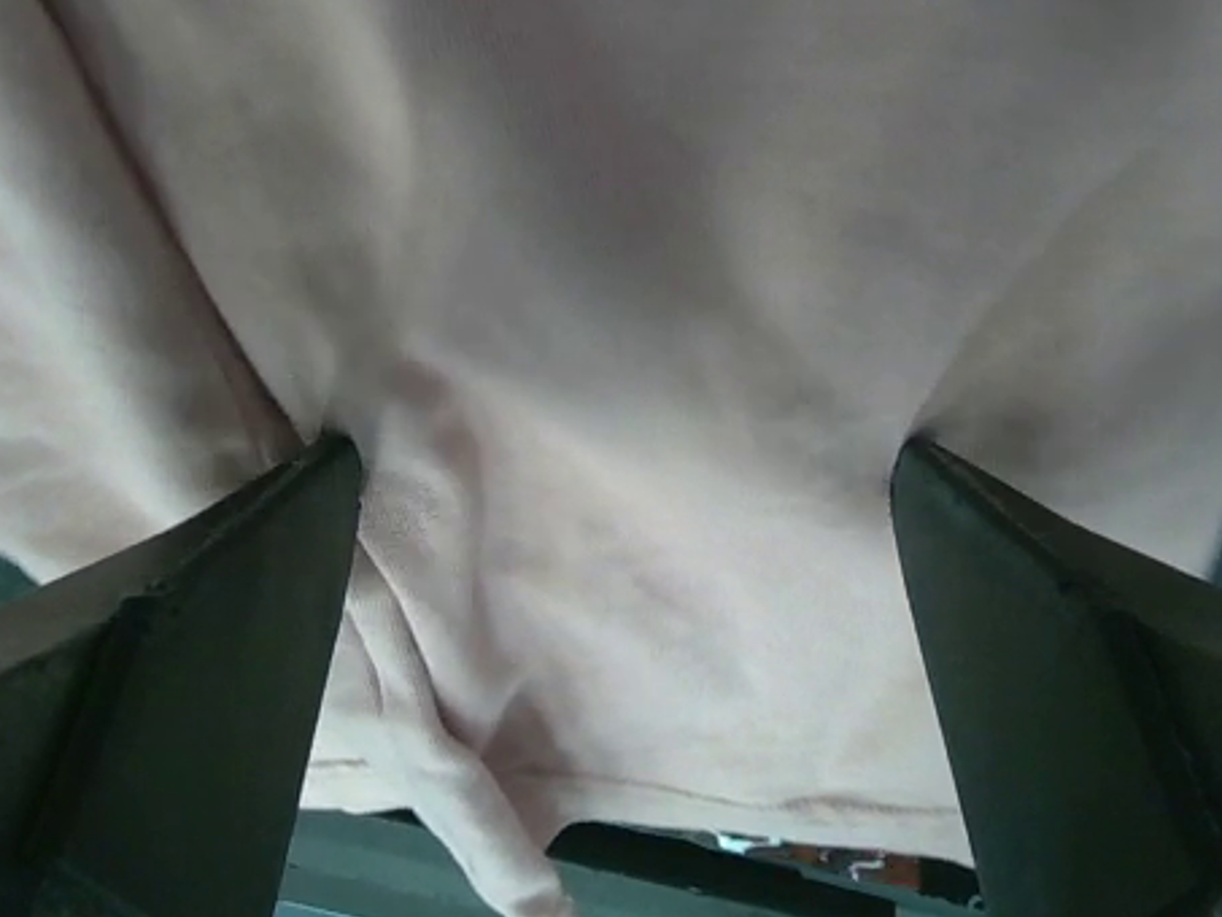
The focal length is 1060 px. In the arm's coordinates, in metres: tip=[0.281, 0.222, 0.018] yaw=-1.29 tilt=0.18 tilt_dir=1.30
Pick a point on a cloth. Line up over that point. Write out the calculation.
Cloth: at (632, 101)
Where the gripper would land: (622, 460)
Offset right in the picture ≈ 0.001 m
Offset up in the picture ≈ 0.057 m
Picture right, in the arm's axes = (cos(yaw), sin(yaw)) = (cos(-1.29), sin(-1.29)) = (0.277, -0.961)
Picture up, in the arm's axes = (-sin(yaw), cos(yaw)) = (0.961, 0.277)
Move = offset right × picture right + offset up × picture up = 0.001 × (0.277, -0.961) + 0.057 × (0.961, 0.277) = (0.055, 0.015) m
Target = tip + move = (0.281, 0.222) + (0.055, 0.015) = (0.336, 0.237) m
Distance to move = √(0.055² + 0.015²) = 0.057 m
Lined up to begin with (within 0.02 m)? 0.057 ≥ 0.02, so no
